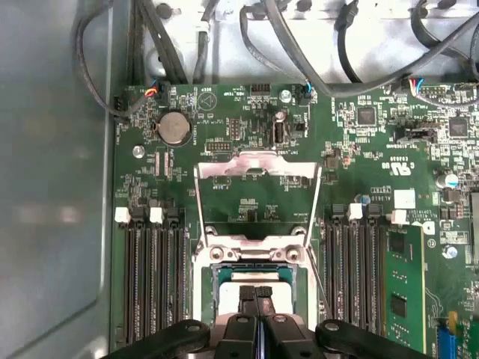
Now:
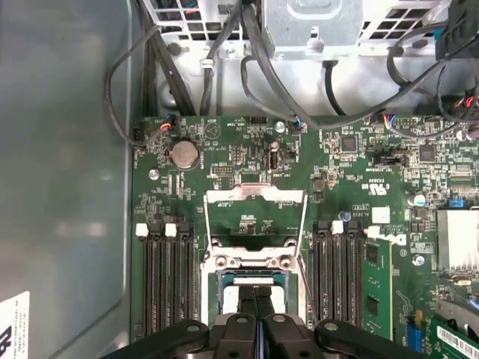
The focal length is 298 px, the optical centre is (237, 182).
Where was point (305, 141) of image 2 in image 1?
[315, 113]
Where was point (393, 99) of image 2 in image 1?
[418, 62]
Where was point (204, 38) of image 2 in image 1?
out of view
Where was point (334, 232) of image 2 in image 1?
[351, 218]
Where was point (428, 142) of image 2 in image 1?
[459, 114]
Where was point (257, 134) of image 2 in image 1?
[258, 104]
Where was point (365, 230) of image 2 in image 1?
[388, 215]
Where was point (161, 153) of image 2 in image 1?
[147, 127]
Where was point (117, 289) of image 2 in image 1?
[94, 285]
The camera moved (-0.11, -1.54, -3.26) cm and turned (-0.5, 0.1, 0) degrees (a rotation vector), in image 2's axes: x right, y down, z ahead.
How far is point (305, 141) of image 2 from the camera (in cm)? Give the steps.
Same point in image 1: (315, 113)
Lens distortion: small
With the camera's turn undone = (315, 113) rotated by (0.5, -0.1, 0) degrees = (315, 110)
Disparity in y = 110 - 141 = -31 px
Pixels from centre = 110 - 182 = -72 px
Depth = (focal length * move down - pixels from centre * move ahead) / disparity = (298 * (-1.54) - (-72) * (-3.26)) / (-31) = (-458.92 - 234.72) / (-31) = -693.64 / (-31) = 22.4 cm
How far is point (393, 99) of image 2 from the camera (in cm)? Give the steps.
Same point in image 1: (418, 62)
Lens distortion: small
With the camera's turn undone = (418, 62) rotated by (0.5, -0.1, 0) degrees = (418, 59)
Disparity in y = 59 - 99 = -40 px
Pixels from centre = 59 - 182 = -123 px
Depth = (focal length * move down - pixels from centre * move ahead) / disparity = (298 * (-1.54) - (-123) * (-3.26)) / (-40) = (-458.92 - 400.98) / (-40) = -859.9 / (-40) = 21.5 cm
